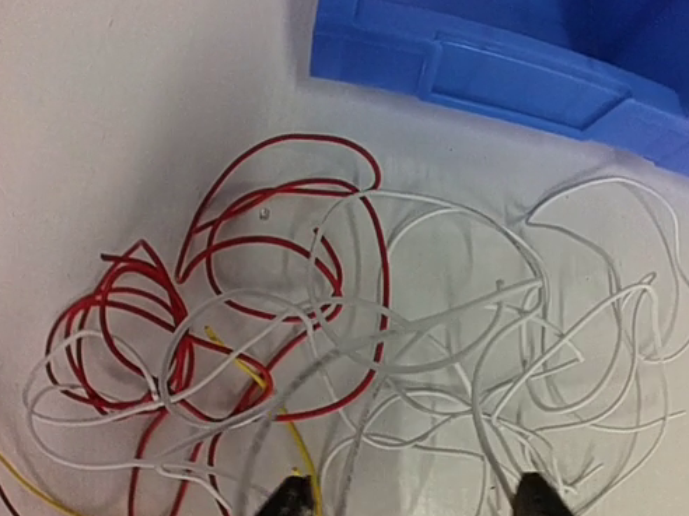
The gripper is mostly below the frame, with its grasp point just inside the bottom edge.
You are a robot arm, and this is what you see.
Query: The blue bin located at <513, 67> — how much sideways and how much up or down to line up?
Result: Right by 3.3 cm, up by 8.0 cm
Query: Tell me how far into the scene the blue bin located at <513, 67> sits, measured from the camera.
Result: 15.1 cm
